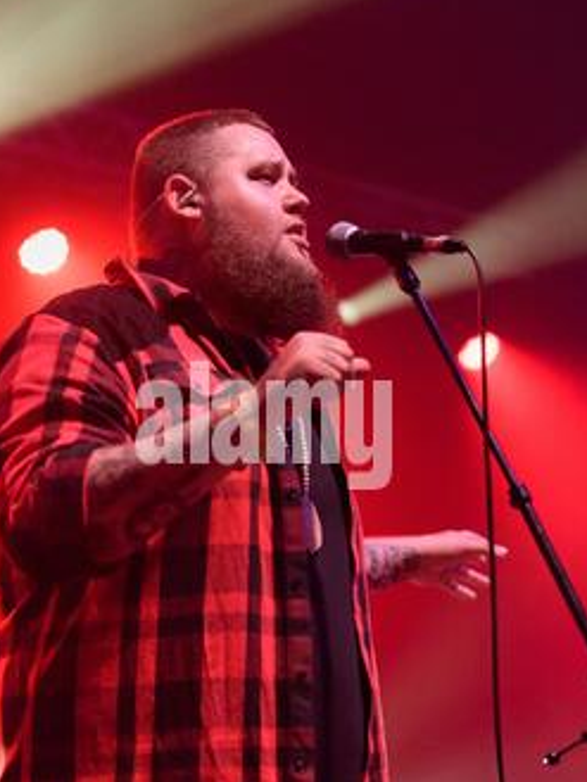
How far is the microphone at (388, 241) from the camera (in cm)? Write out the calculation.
Edge pixels: (326, 233), (464, 251)
Actual size across the view: about 22.0 cm
Apparent size = sqrt((464 - 326)^2 + (251 - 233)^2) = 139 px
Focal length: about 1330 px
Depth = focal length * actual size / apparent size = 1330 * 22.0 / 139 = 210.5 cm
